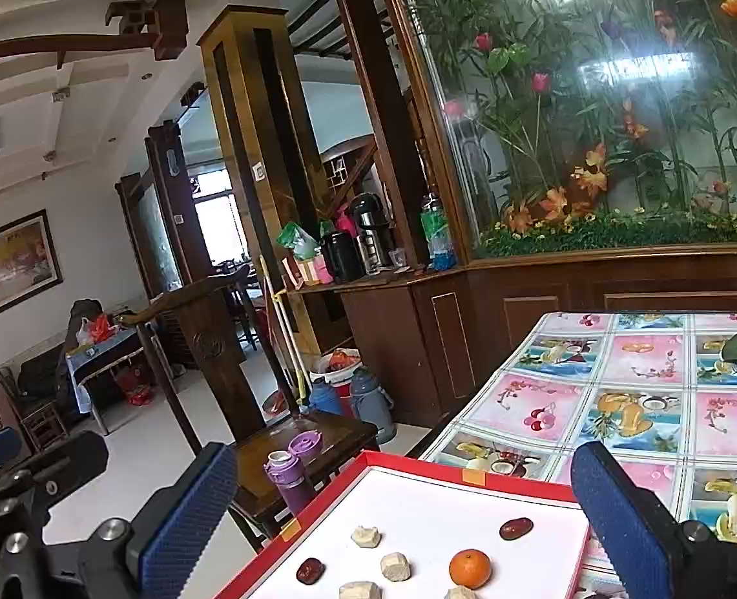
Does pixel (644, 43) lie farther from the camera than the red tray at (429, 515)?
yes
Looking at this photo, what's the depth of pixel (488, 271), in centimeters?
about 151.6 cm
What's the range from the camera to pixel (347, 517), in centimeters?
about 36.4 cm
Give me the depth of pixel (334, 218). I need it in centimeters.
about 222.2 cm
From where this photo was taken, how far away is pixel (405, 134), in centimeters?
about 169.1 cm
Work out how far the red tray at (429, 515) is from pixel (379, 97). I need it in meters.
about 1.674 m
